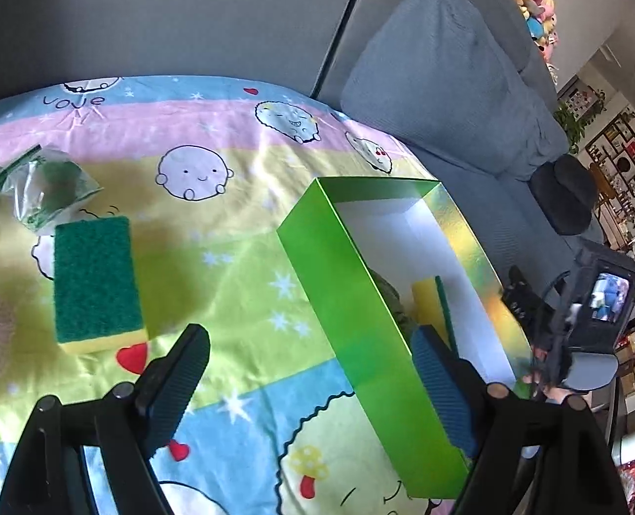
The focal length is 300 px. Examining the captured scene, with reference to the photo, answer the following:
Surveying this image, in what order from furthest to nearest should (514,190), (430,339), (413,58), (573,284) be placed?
(514,190)
(413,58)
(573,284)
(430,339)

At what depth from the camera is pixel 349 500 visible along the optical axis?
0.17 metres

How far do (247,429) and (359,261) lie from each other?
0.465 feet

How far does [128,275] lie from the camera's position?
0.559ft

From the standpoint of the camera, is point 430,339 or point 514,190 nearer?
point 430,339

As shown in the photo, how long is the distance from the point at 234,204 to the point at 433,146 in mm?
465

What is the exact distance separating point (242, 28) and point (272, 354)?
476 millimetres

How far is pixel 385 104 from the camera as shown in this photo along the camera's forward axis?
18.82 inches

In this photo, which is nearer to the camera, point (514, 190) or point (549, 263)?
point (549, 263)

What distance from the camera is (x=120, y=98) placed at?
29.8 centimetres

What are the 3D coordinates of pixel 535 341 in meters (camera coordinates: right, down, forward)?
(0.193, 0.076, 0.213)

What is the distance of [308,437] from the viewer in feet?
0.64

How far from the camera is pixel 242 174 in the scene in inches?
11.90

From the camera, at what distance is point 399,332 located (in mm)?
193

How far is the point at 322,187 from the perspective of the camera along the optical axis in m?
0.26

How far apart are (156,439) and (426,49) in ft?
1.84

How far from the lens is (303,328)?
0.24m

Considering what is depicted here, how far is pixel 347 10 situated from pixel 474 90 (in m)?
0.29

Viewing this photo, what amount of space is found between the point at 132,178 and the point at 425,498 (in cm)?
40.3

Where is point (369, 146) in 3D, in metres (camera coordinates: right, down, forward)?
(0.091, -0.192, 0.497)

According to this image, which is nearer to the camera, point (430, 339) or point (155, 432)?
point (155, 432)

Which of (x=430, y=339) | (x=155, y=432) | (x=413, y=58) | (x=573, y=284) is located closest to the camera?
(x=155, y=432)

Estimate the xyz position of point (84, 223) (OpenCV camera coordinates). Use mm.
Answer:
(-167, -23, 171)
